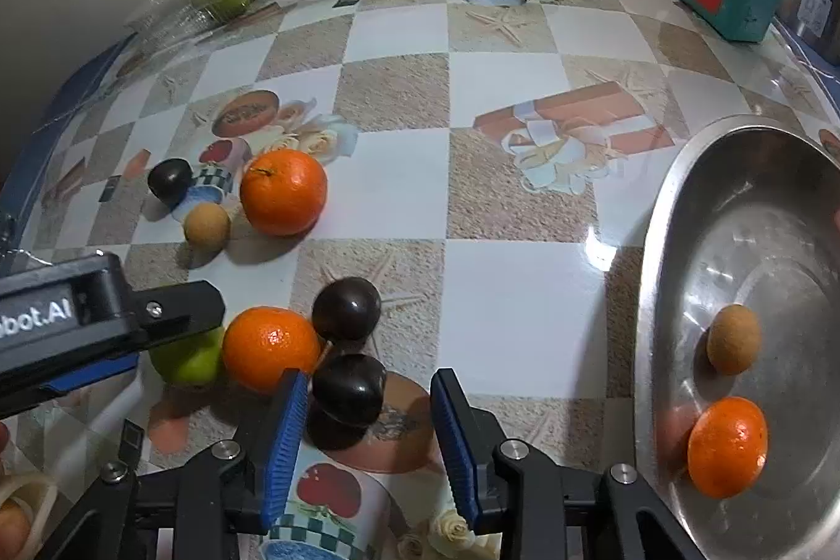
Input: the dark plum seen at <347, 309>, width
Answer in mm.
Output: 26
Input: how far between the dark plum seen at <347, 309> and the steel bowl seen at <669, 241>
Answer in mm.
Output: 119
